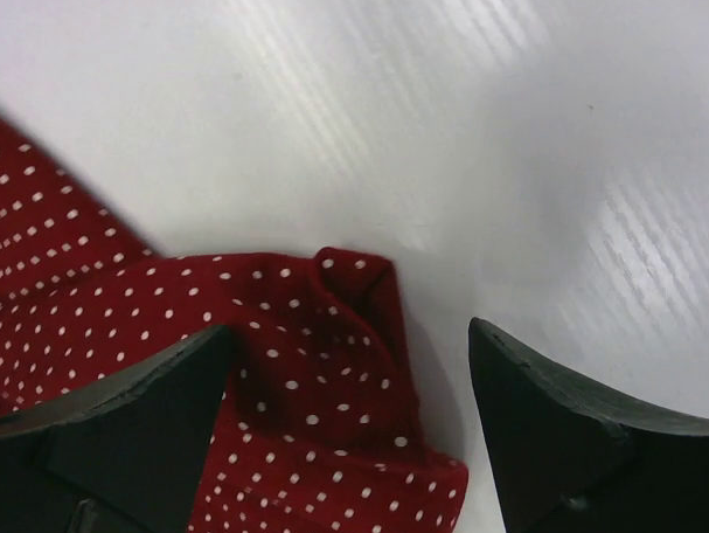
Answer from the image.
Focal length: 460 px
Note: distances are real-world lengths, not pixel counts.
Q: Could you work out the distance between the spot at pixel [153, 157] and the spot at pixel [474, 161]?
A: 13.2 centimetres
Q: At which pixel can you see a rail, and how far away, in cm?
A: Rail not visible
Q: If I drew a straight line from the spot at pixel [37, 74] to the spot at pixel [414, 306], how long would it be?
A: 19.0 centimetres
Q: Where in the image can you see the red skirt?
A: [165, 305]
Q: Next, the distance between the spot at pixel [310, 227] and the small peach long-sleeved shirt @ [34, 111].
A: Not in view
